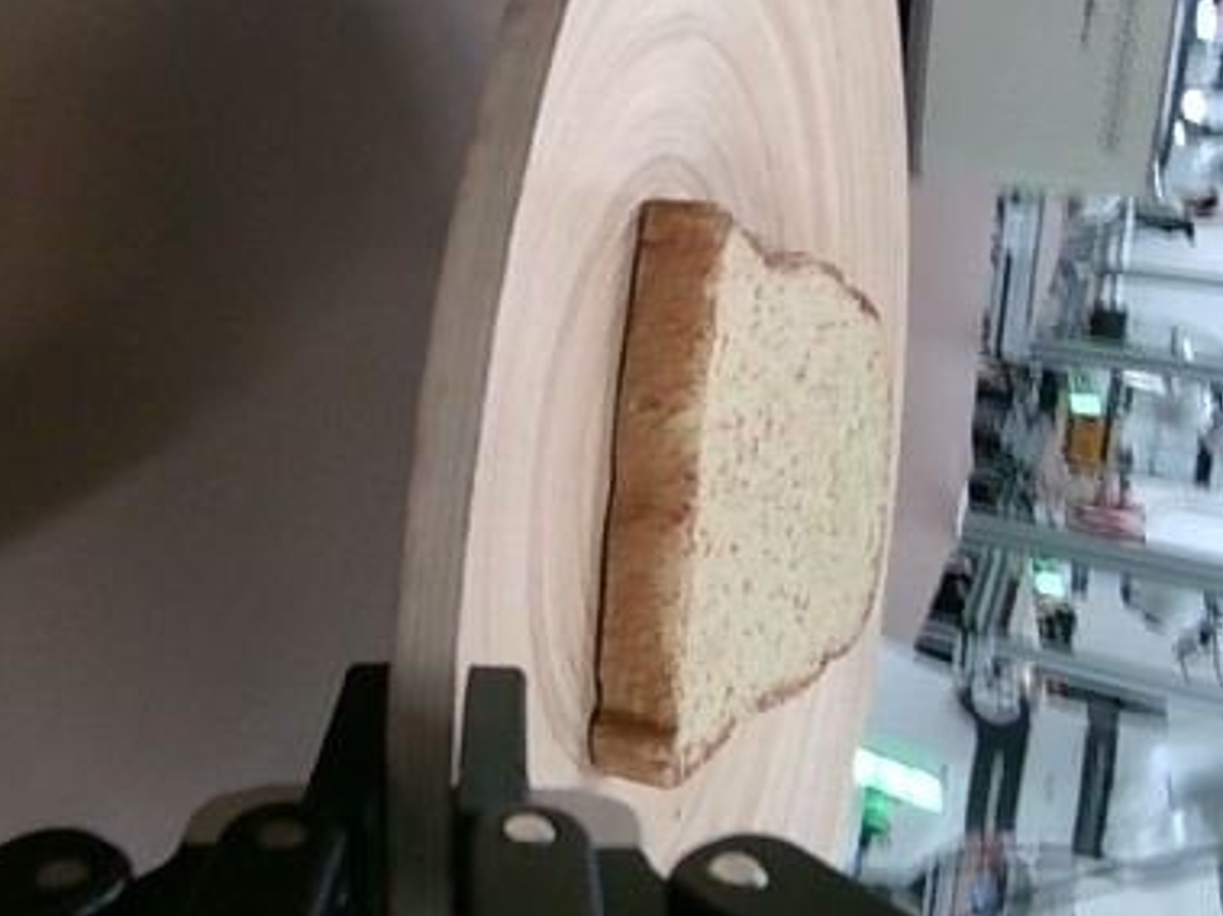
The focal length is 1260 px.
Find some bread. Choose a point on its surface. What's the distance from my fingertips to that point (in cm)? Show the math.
Where the fingertips would meet: pixel (431, 786), depth: about 16.4 cm
Bread: pixel (753, 395), depth: about 26.3 cm
Ahead = object depth - fingertip depth = 26.3 - 16.4 = 9.9 cm
Right of the fingertips: about 6.1 cm
Down from the fingertips: about -4.5 cm
Total distance = sqrt(ahead^2 + right^2 + down^2) = sqrt(9.9^2 + 6.1^2 + (-4.5)^2) = 12.5 cm
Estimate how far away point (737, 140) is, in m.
0.280
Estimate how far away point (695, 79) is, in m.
0.260
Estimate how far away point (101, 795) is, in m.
0.261
